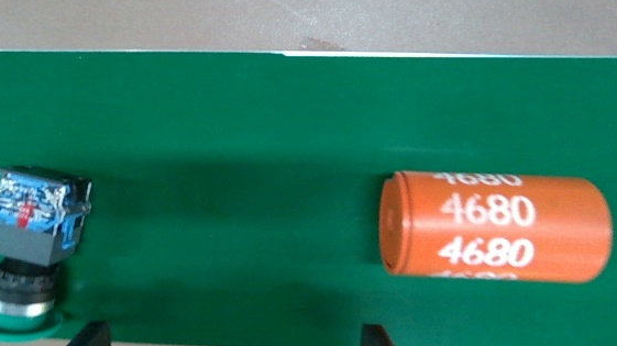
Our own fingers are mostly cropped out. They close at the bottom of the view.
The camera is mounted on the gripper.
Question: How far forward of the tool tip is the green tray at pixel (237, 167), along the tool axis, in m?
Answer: 0.045 m

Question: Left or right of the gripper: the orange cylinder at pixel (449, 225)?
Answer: Right

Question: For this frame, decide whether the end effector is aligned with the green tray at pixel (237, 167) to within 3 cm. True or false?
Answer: False

